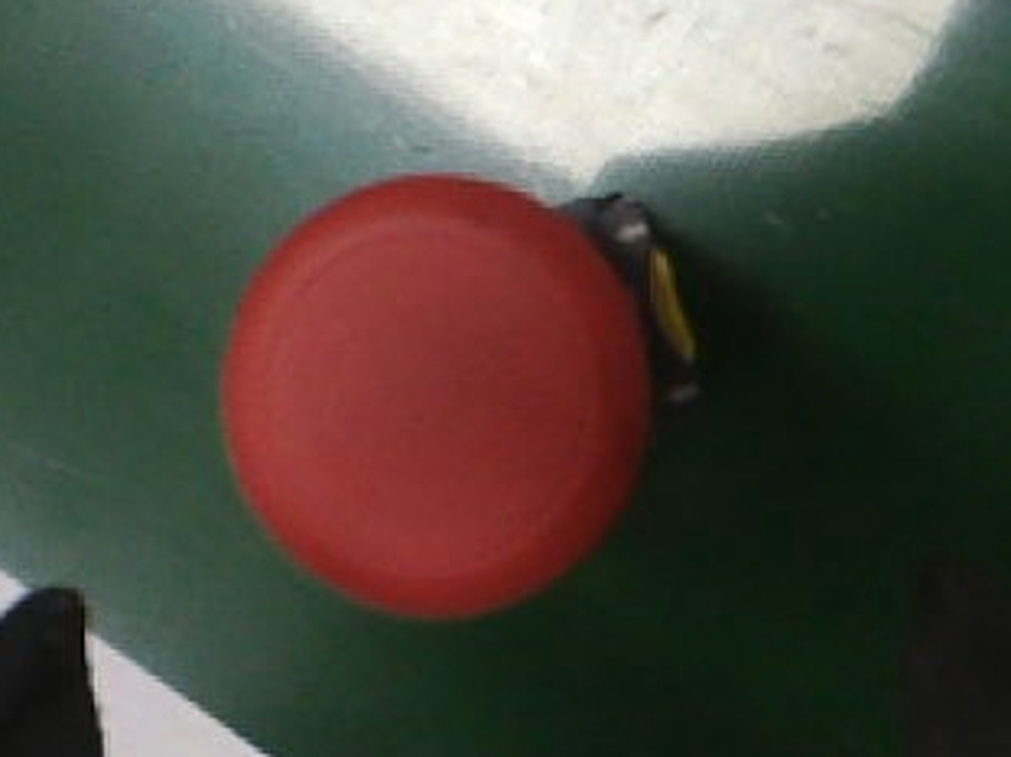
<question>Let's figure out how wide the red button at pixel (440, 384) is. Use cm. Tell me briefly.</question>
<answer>Approximately 3.6 cm.</answer>
